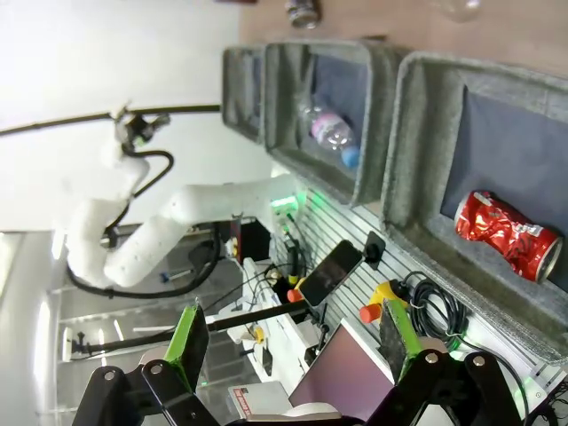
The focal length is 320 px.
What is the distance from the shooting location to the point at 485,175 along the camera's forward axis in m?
0.314

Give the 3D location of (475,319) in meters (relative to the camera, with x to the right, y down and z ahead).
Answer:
(0.335, 0.175, 0.481)

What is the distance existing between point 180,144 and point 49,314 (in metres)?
2.918

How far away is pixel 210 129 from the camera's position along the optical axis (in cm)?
147.8

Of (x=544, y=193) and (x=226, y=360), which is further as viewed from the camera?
(x=226, y=360)

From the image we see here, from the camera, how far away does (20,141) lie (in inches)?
44.65

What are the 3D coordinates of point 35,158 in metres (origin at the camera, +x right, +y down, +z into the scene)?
(-1.227, -0.301, 1.233)

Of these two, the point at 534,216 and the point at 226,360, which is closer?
the point at 534,216

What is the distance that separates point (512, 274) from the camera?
29.5 centimetres

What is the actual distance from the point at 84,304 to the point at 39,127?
9.352ft

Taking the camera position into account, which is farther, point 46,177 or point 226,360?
point 226,360

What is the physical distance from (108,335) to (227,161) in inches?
100.42

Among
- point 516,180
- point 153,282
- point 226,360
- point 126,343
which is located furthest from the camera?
point 153,282

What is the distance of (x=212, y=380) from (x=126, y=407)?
338.6cm

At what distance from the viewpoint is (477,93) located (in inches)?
11.71

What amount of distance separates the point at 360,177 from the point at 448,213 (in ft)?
0.402

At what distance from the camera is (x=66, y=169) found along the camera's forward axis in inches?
53.38

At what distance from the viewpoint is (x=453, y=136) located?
34.0 centimetres

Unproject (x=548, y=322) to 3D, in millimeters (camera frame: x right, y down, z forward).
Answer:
(274, 107, 241)

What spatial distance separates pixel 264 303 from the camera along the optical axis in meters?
1.131

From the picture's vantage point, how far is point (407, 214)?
0.389 metres

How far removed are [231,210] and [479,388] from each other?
917mm

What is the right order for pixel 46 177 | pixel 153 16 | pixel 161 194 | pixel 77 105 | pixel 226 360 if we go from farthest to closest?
pixel 226 360, pixel 161 194, pixel 46 177, pixel 77 105, pixel 153 16
